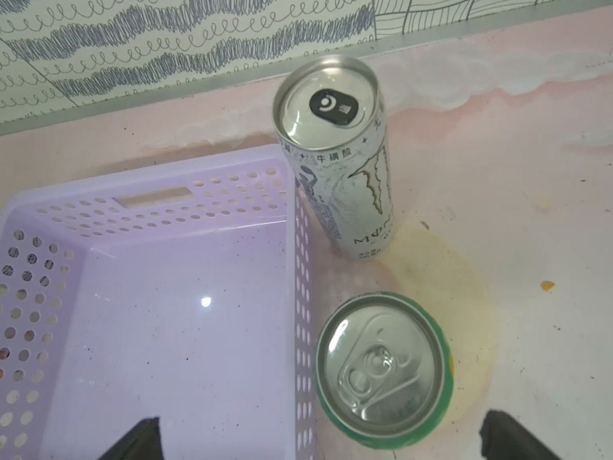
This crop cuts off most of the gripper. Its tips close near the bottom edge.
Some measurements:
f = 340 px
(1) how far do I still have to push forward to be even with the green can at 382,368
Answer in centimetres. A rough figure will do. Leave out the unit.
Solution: 5
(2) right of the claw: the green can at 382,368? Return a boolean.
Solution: true
